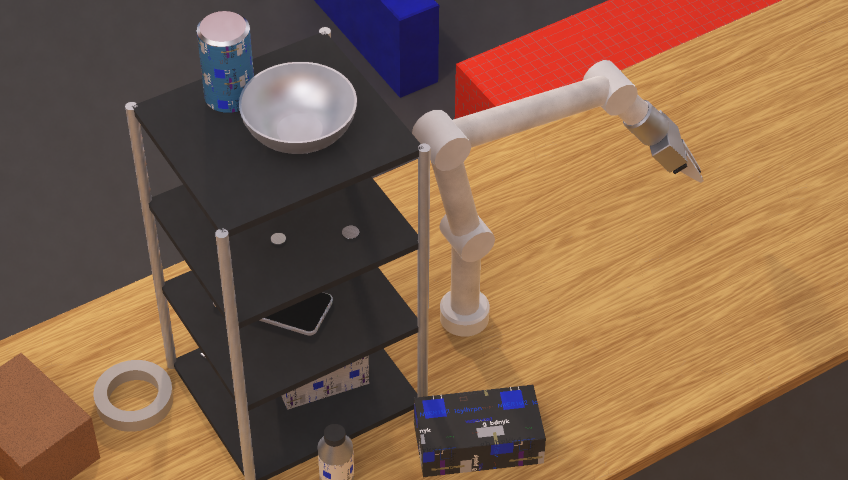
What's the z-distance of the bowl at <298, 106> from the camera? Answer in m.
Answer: 2.34
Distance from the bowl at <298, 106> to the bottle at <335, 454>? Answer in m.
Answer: 0.51
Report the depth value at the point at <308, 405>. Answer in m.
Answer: 2.68
